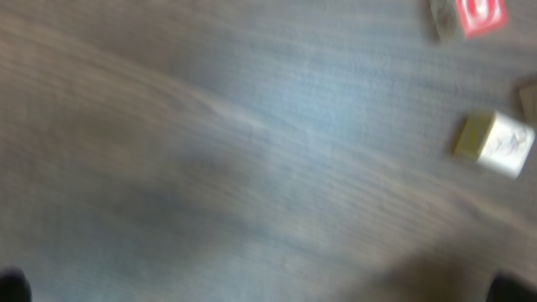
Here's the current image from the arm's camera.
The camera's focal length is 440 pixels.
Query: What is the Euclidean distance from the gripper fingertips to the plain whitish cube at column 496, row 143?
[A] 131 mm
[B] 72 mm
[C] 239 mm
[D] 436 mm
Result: C
